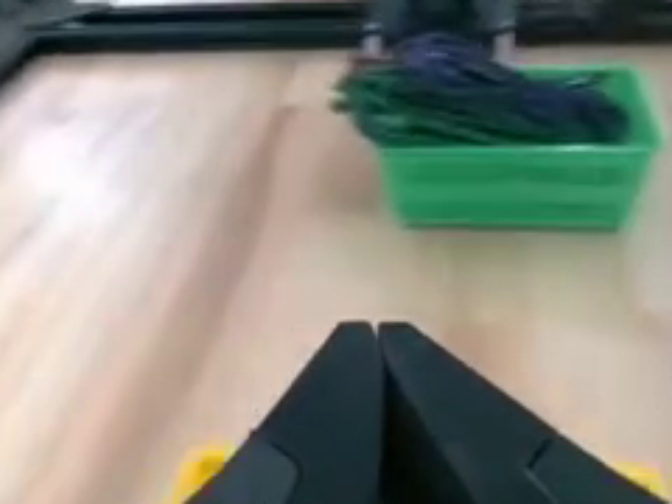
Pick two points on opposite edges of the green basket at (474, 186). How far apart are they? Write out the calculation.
True size ≈ 14.2 cm
Opposite edges: (379, 148), (656, 148)
Size in the image = 656 - 379 = 277 px
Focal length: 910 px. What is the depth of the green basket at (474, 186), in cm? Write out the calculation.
Distance = focal length × true size / size in the image = 910 × 14.2 / 277 = 46.6 cm
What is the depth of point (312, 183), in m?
0.58
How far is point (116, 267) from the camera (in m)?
0.52
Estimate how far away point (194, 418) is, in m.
0.40
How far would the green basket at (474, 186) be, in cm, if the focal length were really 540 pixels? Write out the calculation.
Distance = focal length × true size / size in the image = 540 × 14.2 / 277 = 27.7 cm
